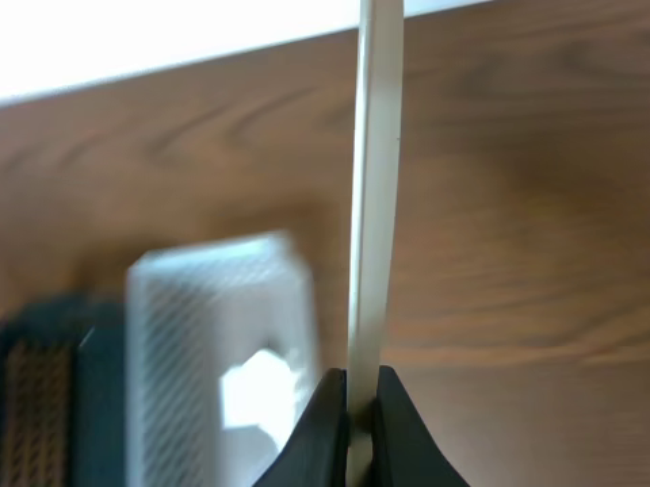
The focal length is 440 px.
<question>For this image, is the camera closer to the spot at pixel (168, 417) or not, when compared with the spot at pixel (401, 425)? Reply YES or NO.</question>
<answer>NO</answer>
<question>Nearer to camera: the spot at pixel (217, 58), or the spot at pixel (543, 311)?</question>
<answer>the spot at pixel (543, 311)</answer>
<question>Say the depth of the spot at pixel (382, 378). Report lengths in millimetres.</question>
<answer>86 mm</answer>
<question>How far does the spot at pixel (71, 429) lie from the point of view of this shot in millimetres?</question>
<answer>416 mm</answer>
